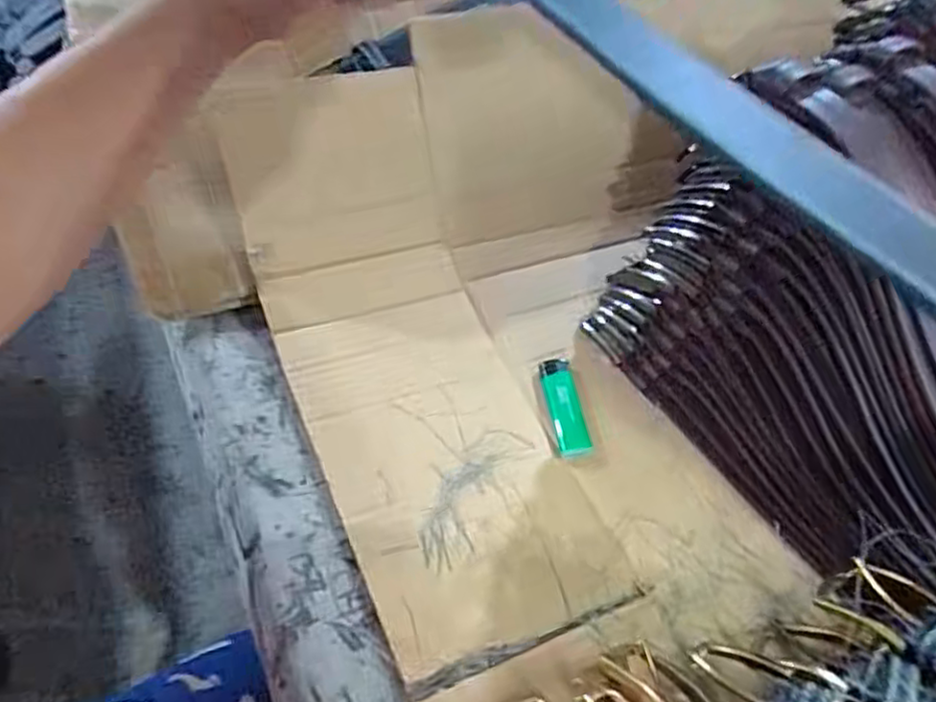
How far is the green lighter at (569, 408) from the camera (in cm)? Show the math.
Endpoints: (551, 358), (578, 457)
Real size ≈ 7.2 cm
Size in the image = √((578 − 551)² + (457 − 358)²) = 103 px
Focal length ≈ 700 px
Distance = focal length × real size ÷ size in the image = 700 × 7.2 ÷ 103 = 48.9 cm
